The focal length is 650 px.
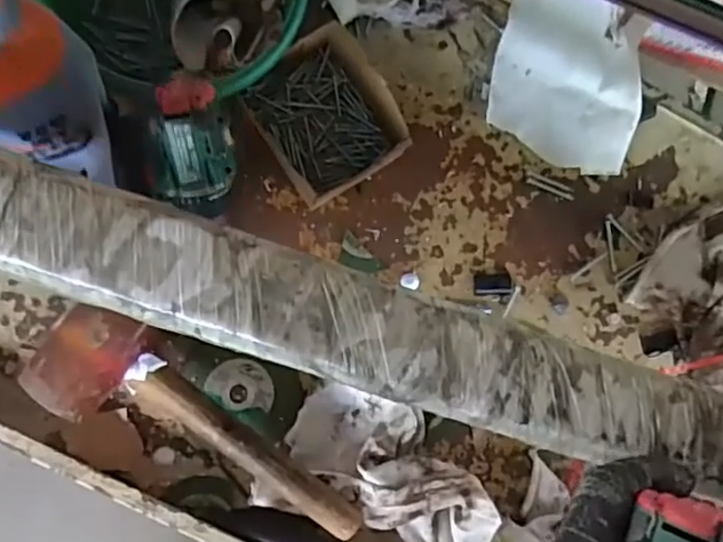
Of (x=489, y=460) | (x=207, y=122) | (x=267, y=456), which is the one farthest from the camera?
(x=489, y=460)

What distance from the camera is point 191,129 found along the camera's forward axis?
1.526 feet

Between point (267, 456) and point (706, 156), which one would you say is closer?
point (267, 456)

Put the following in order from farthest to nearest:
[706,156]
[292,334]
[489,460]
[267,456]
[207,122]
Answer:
1. [706,156]
2. [489,460]
3. [267,456]
4. [207,122]
5. [292,334]

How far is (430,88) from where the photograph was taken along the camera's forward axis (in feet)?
2.043

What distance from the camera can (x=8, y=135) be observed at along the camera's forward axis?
0.415 meters

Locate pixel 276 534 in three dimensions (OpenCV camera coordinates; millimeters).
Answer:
(-70, 217, 535)

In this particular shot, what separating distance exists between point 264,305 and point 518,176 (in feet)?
1.182

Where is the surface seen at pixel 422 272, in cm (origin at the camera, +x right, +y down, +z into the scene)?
(5.6, 0.2, 60.3)

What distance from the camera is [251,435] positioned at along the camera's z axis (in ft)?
1.734

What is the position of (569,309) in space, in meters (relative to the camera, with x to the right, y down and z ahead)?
(0.196, 0.036, 0.616)

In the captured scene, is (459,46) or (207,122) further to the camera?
(459,46)

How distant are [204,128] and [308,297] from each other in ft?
0.618

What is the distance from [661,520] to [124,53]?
53.2 centimetres

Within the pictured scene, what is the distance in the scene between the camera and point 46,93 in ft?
1.336

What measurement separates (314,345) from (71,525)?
0.990m

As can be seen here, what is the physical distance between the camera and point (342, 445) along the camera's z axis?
568 mm

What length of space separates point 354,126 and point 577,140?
219 mm

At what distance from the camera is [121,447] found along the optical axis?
21.32 inches

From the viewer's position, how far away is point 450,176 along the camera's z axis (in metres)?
0.617

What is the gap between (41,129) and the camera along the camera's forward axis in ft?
1.359

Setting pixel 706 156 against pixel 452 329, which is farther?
pixel 706 156

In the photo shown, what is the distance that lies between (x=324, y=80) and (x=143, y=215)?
306 millimetres
